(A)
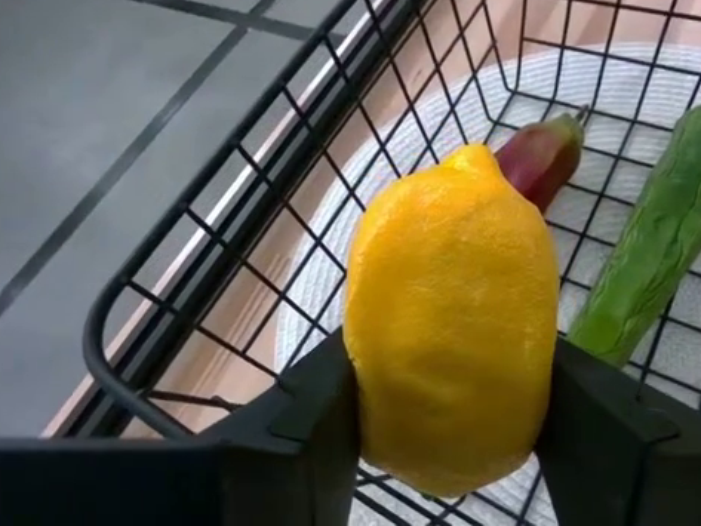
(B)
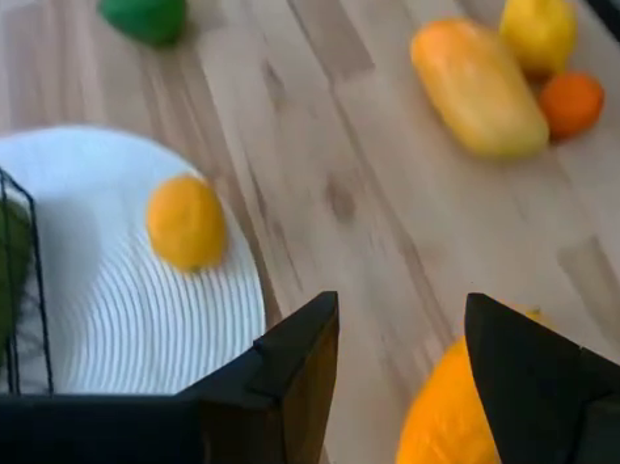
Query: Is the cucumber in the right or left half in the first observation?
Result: right
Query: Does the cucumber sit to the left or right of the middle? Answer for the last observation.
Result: left
